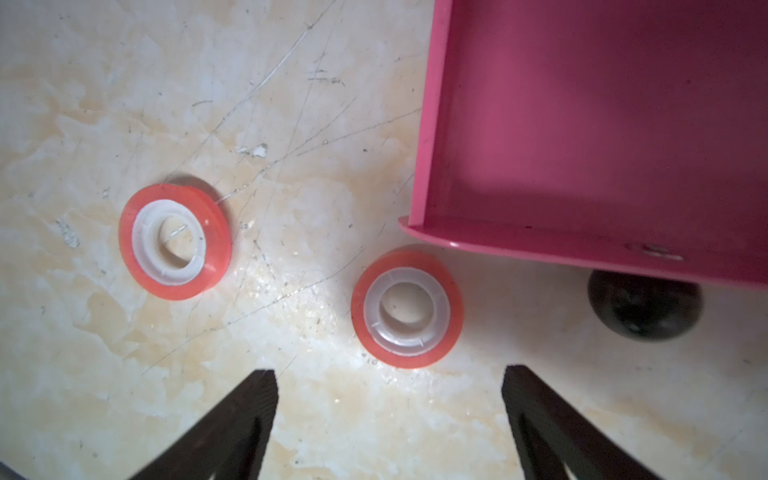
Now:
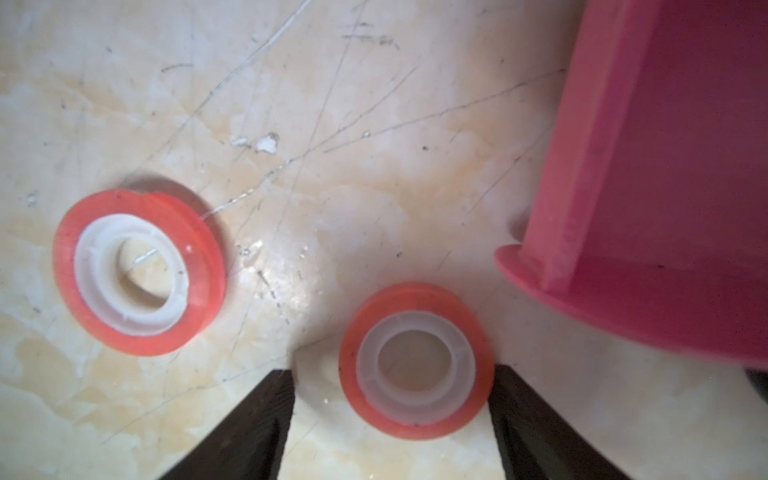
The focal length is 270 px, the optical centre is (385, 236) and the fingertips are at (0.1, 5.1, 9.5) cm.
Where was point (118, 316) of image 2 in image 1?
[158, 272]
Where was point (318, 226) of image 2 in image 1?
[294, 206]
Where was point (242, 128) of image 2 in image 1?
[243, 141]
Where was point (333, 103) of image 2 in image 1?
[302, 122]
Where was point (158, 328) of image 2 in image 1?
[184, 280]
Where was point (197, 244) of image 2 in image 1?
[212, 219]
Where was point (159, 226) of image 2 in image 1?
[188, 207]
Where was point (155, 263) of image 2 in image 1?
[183, 236]
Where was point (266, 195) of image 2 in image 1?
[259, 185]
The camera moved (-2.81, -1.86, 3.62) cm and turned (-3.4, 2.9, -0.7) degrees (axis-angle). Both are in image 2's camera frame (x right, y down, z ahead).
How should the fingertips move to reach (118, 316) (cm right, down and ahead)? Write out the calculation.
Same point in image 1: (158, 272)
Lens distortion: small
Without the rotation = (158, 272) rotated by (3.4, -2.9, 0.7) degrees = (135, 254)
Disparity in y = 254 - 316 = -62 px
Pixels from centre = 254 - 236 = 18 px
Depth = (focal length * move down - pixels from centre * move ahead) / disparity = (270 * (-1.86) - 18 * 3.62) / (-62) = (-502.2 - 65.16) / (-62) = -567.36 / (-62) = 9.2 cm
Right of the camera ~ -9.1 cm
Down from the camera ~ 2.5 cm
From the fingertips = (right, down, depth) - fingertips = (-9.1, 2.5, 9.2) - (0.1, 5.1, 9.5) = (-9.2, -2.6, -0.3) cm
Between the fingers? no
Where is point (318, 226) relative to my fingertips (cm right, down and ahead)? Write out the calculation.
Same point in image 1: (294, 206)
Lens distortion: small
Without the rotation = (294, 206) rotated by (3.4, -2.9, 0.7) degrees = (278, 188)
Disparity in x = 278 - 318 = -40 px
Pixels from centre = 278 - 385 = -107 px
Depth = (focal length * move right - pixels from centre * move ahead) / disparity = (270 * (-2.81) - (-107) * 3.62) / (-40) = (-758.7 - (-387.34)) / (-40) = -371.36 / (-40) = 9.3 cm
Right of the camera = (x - centre x) * depth / focal length = (318 - 385) * 9.3 / 270 = -2.3 cm
Down from the camera = (y - centre y) * depth / focal length = (226 - 236) * 9.3 / 270 = -0.3 cm
From the fingertips = (right, down, depth) - fingertips = (-2.3, -0.3, 9.3) - (0.1, 5.1, 9.5) = (-2.4, -5.4, -0.2) cm
Between the fingers? no
